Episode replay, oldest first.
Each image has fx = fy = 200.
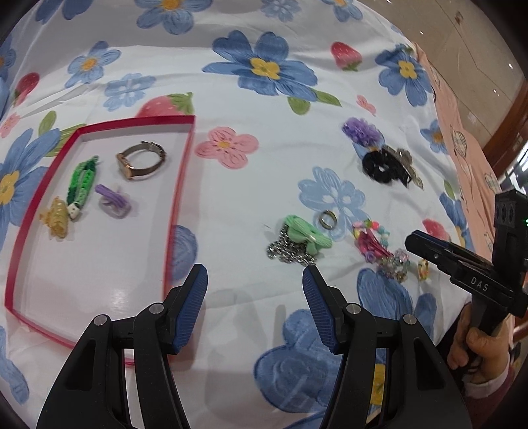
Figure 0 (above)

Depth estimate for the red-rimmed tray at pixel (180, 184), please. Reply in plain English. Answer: From the lens, the red-rimmed tray at pixel (180, 184) is about 18.9 cm away.
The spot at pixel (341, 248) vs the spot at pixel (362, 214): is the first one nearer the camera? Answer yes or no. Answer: Yes.
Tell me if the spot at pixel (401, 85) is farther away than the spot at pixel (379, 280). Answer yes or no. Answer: Yes.
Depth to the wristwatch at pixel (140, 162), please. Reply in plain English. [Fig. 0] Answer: Relative to the camera, the wristwatch at pixel (140, 162) sits at a depth of 21.5 cm.
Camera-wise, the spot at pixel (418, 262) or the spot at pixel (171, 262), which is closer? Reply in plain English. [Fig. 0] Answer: The nearer to the camera, of the spot at pixel (418, 262) and the spot at pixel (171, 262), is the spot at pixel (171, 262).
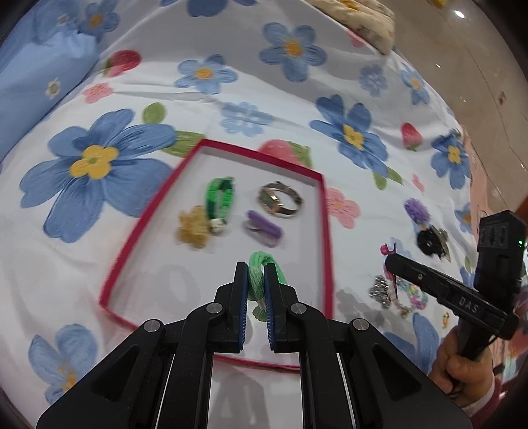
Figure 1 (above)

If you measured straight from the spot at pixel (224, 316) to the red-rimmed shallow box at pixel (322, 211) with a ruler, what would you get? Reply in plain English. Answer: The estimated distance from the red-rimmed shallow box at pixel (322, 211) to the spot at pixel (224, 316) is 23.7 cm.
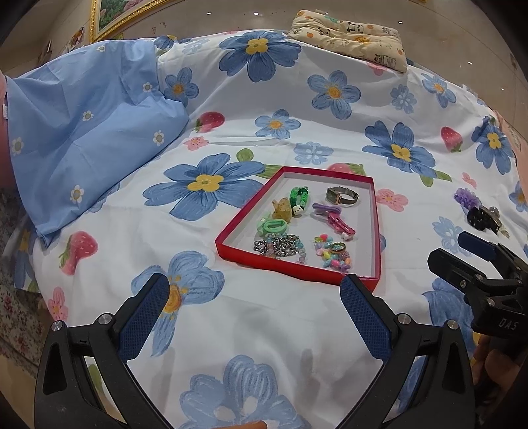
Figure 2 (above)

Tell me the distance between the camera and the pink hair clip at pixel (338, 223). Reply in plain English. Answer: The pink hair clip at pixel (338, 223) sits 30.0 cm from the camera.
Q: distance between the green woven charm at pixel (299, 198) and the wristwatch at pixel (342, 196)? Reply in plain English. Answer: The 3D distance between the green woven charm at pixel (299, 198) and the wristwatch at pixel (342, 196) comes to 8.9 cm.
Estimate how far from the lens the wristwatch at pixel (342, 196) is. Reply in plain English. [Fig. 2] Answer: The range from the camera to the wristwatch at pixel (342, 196) is 38.7 cm.
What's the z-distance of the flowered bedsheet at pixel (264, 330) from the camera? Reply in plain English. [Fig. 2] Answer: Along the camera's viewing axis, the flowered bedsheet at pixel (264, 330) is 14.8 cm out.
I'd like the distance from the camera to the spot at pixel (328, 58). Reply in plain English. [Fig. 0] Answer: From the lens, the spot at pixel (328, 58) is about 43.9 cm away.
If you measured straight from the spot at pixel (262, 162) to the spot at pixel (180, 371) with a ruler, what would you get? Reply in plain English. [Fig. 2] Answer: Going straight from the spot at pixel (262, 162) to the spot at pixel (180, 371) covers 47.5 cm.
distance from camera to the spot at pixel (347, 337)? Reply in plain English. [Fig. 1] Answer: Along the camera's viewing axis, the spot at pixel (347, 337) is 6.3 cm out.
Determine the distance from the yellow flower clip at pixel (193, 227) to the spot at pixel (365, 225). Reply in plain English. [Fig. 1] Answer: The distance of the yellow flower clip at pixel (193, 227) from the spot at pixel (365, 225) is about 27.3 cm.
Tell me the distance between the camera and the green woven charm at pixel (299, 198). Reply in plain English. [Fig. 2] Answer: Looking through the camera, the green woven charm at pixel (299, 198) is about 38.7 cm away.
